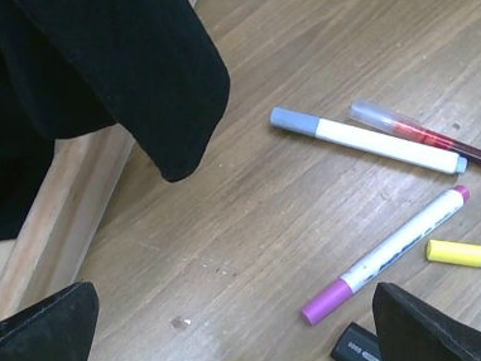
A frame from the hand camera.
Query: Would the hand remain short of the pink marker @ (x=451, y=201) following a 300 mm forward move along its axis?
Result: no
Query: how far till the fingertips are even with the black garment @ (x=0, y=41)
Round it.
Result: The black garment @ (x=0, y=41) is 9 cm ahead.
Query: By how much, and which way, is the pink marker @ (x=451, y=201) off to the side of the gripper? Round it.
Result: Maybe 12 cm to the right.
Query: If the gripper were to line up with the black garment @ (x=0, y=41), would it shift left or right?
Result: Left, as far as I can tell.
